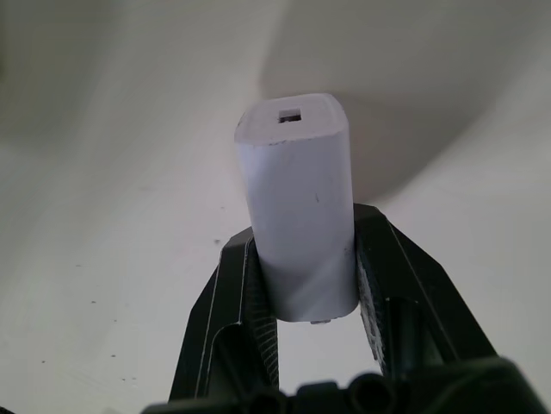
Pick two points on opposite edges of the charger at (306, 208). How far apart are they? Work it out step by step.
Physical size ≈ 2.2 cm
Opposite edges: (248, 211), (353, 206)
Size in the image = √((353 - 248)² + (211 - 206)²) = 105 px
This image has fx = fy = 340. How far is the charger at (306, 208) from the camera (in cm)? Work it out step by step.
Depth = focal length · physical size / size in the image = 340 · 2.2 / 105 = 7.1 cm
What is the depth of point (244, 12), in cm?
8.5
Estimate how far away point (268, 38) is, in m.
0.09
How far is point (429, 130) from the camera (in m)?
0.09
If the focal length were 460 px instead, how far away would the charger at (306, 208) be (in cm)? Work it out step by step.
Depth = focal length · physical size / size in the image = 460 · 2.2 / 105 = 9.6 cm
